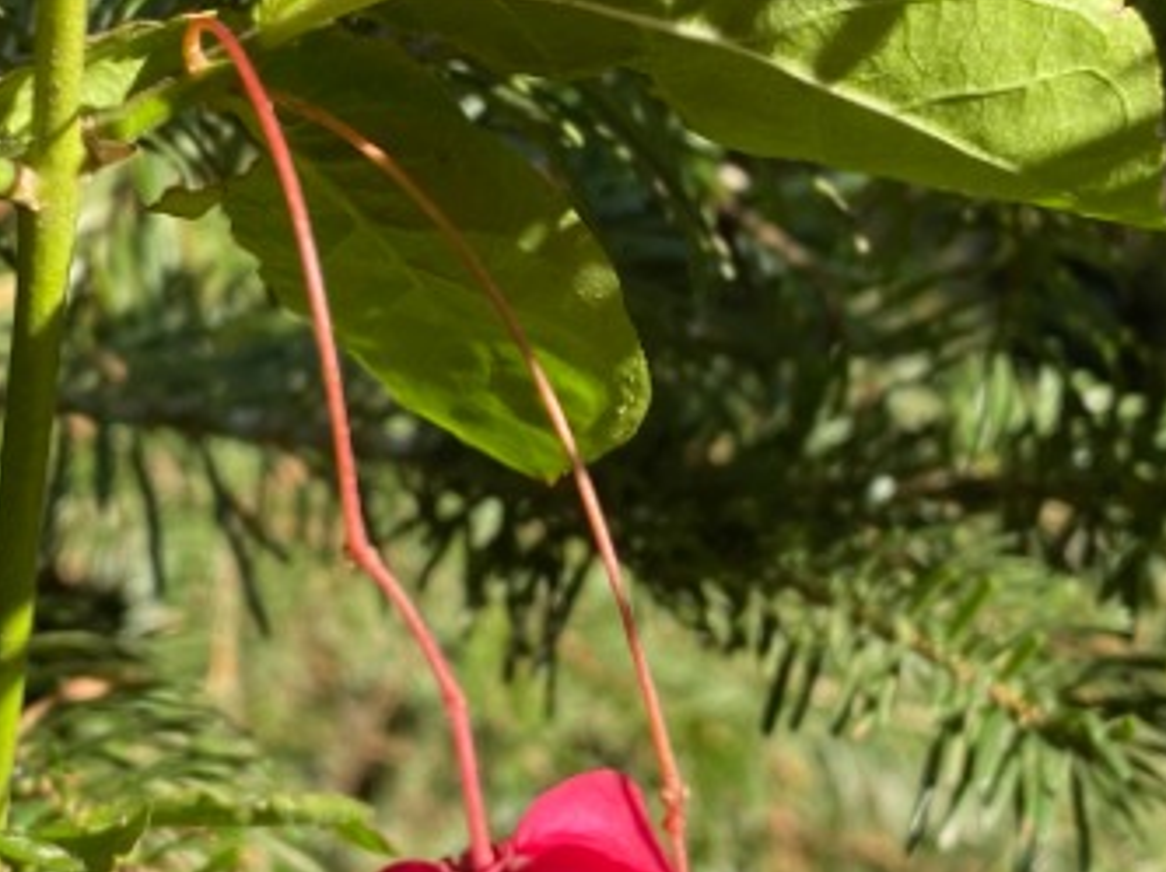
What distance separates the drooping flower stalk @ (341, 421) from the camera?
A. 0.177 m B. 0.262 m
A

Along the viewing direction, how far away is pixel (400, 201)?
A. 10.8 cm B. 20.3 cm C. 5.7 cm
B

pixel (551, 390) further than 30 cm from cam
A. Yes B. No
B

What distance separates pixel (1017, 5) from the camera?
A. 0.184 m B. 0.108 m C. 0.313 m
A

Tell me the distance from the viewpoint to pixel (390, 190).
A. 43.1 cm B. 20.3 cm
B

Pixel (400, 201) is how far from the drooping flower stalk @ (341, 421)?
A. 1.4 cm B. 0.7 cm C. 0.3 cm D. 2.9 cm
D

